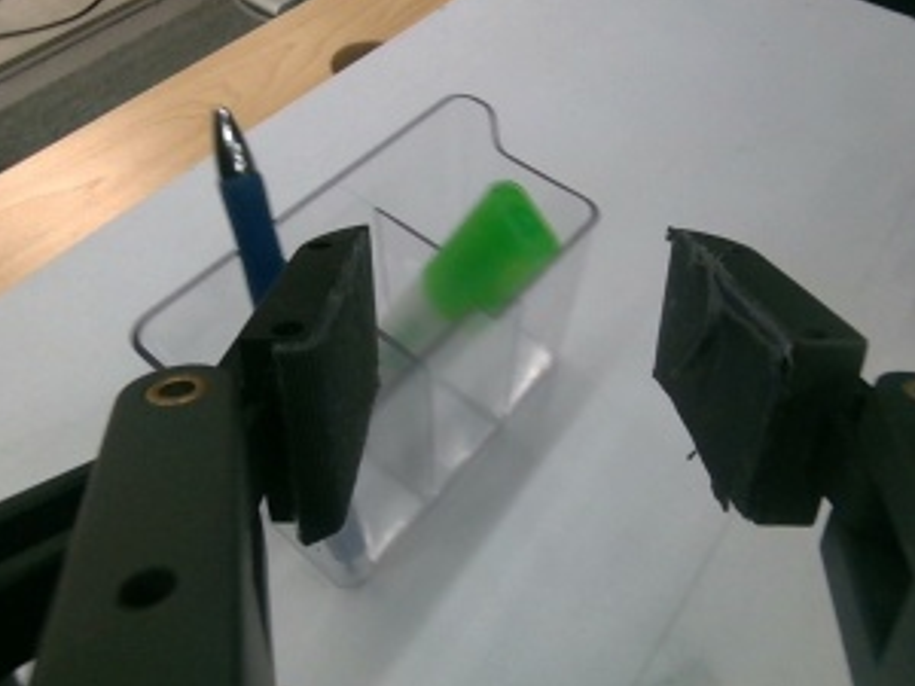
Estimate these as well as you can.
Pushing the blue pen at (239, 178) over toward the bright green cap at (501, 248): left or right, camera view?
right
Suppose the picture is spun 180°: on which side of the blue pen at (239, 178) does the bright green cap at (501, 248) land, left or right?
left
